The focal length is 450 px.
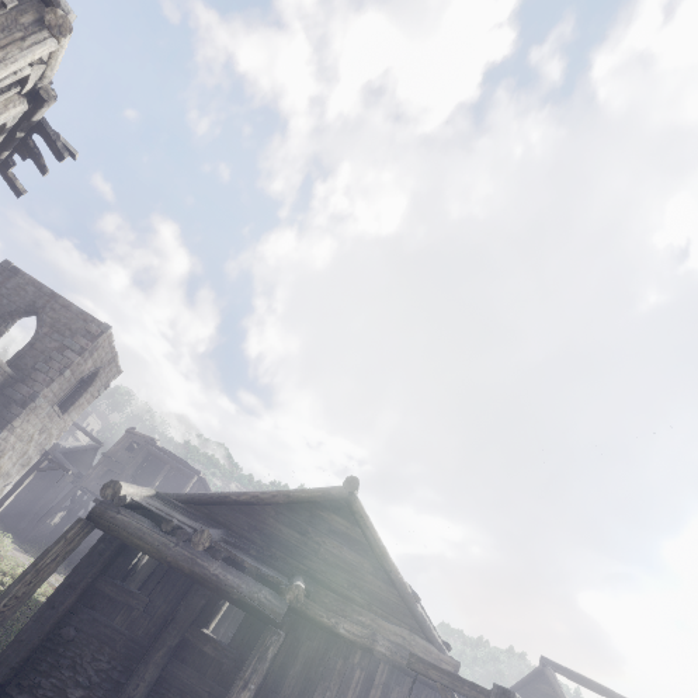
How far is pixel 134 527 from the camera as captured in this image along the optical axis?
9.03 metres

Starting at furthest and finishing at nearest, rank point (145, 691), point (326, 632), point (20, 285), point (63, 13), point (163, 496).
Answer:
point (20, 285) → point (163, 496) → point (326, 632) → point (145, 691) → point (63, 13)

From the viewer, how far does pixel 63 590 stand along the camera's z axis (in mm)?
9826

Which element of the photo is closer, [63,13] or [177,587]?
[63,13]

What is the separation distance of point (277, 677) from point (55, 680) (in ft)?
15.3

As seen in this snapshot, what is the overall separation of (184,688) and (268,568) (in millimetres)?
2953

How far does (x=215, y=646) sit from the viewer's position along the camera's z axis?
32.1 feet

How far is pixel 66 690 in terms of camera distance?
9040 mm

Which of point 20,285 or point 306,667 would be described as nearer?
point 306,667

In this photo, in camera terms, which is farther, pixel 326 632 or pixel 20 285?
pixel 20 285

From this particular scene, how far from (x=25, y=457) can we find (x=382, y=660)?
2233 centimetres

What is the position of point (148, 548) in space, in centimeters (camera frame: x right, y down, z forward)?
(-409, 411, 892)

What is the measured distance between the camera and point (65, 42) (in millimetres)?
8221

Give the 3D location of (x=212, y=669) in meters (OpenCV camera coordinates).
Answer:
(-3.10, 7.31, 9.65)

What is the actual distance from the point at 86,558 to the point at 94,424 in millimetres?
53265

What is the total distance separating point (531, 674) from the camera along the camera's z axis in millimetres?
19845

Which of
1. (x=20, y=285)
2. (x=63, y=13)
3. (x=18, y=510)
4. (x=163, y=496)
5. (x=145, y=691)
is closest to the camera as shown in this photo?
(x=63, y=13)

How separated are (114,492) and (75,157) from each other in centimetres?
783

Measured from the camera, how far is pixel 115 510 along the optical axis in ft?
30.2

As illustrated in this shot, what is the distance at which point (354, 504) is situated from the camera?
1190cm

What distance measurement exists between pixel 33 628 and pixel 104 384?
20158 millimetres

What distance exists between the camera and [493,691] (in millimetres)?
5178

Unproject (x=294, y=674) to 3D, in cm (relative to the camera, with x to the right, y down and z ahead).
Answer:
(-128, 762, 984)
